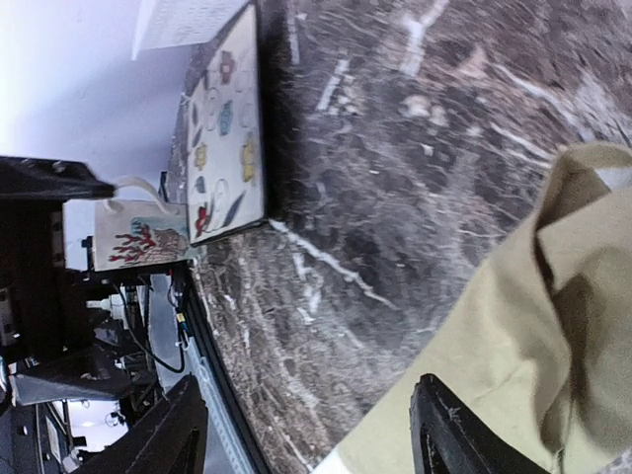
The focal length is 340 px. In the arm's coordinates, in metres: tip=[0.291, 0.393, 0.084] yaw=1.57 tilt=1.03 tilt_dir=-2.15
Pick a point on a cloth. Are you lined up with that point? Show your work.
Cloth: pixel (531, 348)
Spot straight below the gripper: (434, 361)
Offset right in the image ≈ 0.045 m
Offset up in the image ≈ 0.014 m
Image right, in the arm's axes = (cos(yaw), sin(yaw)) = (cos(1.57), sin(1.57)) = (0.001, 1.000)
Image up, in the arm's axes = (-sin(yaw), cos(yaw)) = (-1.000, 0.001)
Move = offset right × image right + offset up × image up = 0.045 × (0.001, 1.000) + 0.014 × (-1.000, 0.001) = (-0.014, 0.045) m
Goal = tip + move = (0.291, 0.393) + (-0.014, 0.045) = (0.277, 0.438) m
Length of the move = √((-0.014)² + 0.045²) = 0.047 m
Lined up (within 0.02 m)? 0.047 ≥ 0.02, so no
